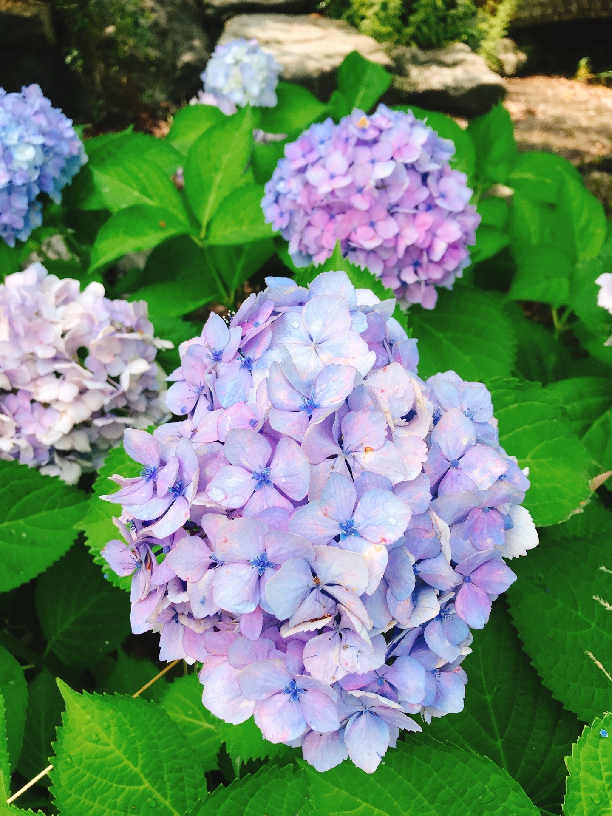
Give the depth of the flat rock at (306, 45) relative to the camera. Roughly is fine.
=> It's about 1.3 meters away.
